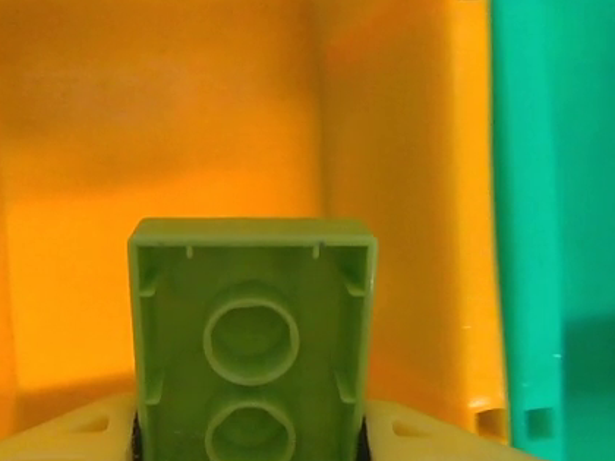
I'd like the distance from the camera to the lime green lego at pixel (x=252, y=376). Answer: 80 mm from the camera.
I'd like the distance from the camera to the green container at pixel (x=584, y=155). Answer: 215 mm from the camera.
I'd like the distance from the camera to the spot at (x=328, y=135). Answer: 183 mm from the camera.
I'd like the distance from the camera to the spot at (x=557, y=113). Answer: 211 mm from the camera.
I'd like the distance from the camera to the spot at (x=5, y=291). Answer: 156 mm from the camera.
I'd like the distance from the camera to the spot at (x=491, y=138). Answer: 119 mm from the camera.
